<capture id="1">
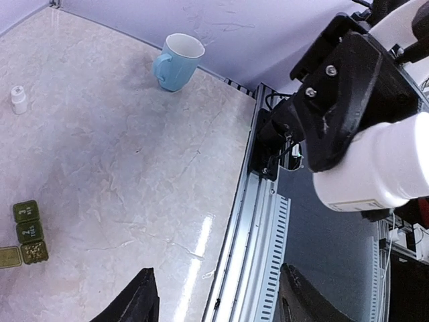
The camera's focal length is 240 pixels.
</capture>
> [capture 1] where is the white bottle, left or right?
right
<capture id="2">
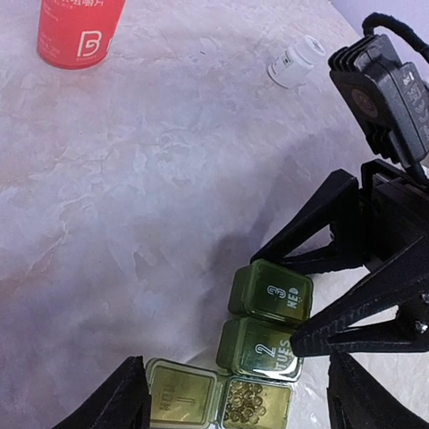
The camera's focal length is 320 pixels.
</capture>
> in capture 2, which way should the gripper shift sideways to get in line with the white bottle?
right
